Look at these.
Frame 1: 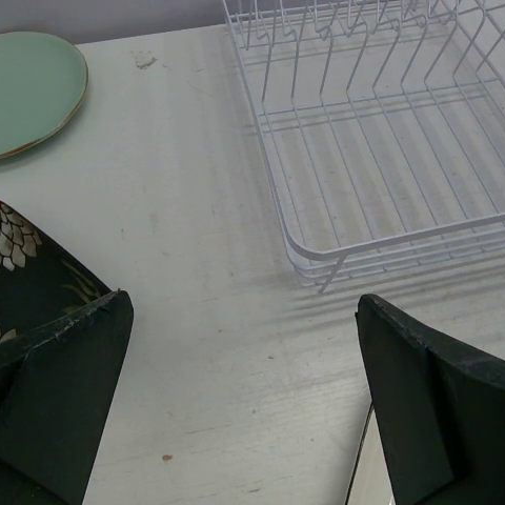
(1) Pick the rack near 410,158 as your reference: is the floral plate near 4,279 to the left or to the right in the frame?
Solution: Left
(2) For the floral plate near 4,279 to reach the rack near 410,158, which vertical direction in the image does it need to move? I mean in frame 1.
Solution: Up
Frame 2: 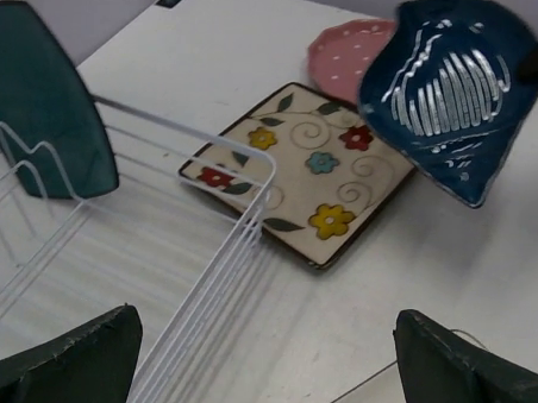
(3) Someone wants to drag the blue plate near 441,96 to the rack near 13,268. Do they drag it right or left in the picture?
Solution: Left
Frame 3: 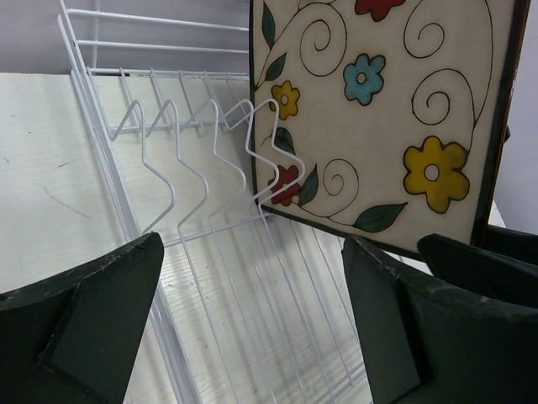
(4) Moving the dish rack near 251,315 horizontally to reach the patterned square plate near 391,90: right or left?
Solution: Right
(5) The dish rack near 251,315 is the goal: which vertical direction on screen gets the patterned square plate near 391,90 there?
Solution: Down
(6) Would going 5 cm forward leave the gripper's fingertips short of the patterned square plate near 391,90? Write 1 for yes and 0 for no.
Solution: 1
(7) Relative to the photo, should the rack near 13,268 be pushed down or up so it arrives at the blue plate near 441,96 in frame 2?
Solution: Up
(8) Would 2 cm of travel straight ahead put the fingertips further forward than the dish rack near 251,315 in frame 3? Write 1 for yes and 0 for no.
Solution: 0
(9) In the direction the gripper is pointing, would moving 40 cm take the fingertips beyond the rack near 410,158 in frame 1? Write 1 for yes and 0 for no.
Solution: 1
